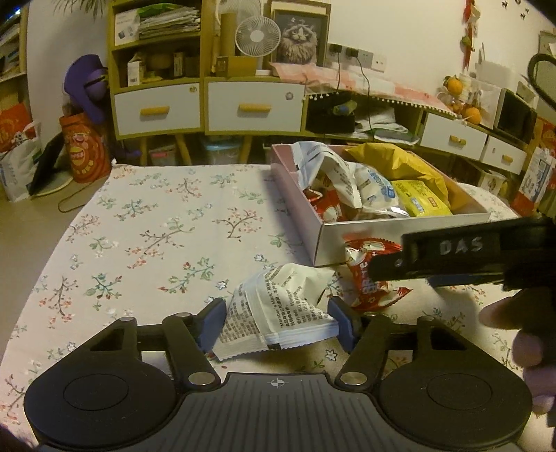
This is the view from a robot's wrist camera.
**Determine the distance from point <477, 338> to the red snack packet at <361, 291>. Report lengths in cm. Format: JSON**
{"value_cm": 12.5}

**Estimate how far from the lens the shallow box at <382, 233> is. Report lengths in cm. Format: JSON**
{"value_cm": 22.2}

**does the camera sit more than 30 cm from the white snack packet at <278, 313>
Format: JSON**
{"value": false}

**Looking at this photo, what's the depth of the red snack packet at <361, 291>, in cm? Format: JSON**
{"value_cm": 18.9}

